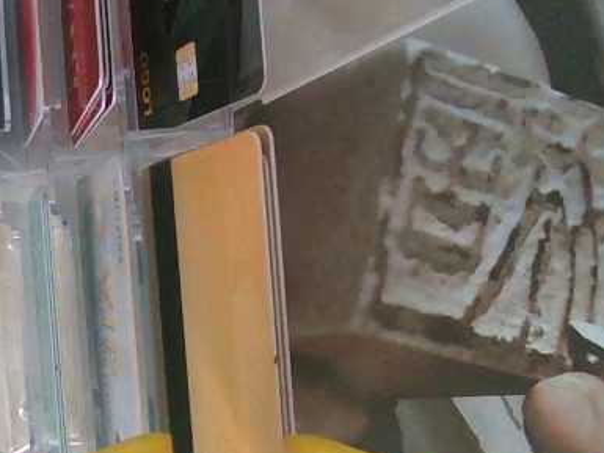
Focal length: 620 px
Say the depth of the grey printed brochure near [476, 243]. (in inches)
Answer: 7.0 in
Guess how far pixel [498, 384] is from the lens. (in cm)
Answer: 17.7 cm
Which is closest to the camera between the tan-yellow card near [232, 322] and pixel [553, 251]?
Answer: The tan-yellow card near [232, 322]
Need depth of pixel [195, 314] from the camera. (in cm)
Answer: 11.8 cm
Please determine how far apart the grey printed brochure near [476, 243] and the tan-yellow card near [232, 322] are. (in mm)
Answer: 91 mm
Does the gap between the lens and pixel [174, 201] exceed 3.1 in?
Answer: Yes
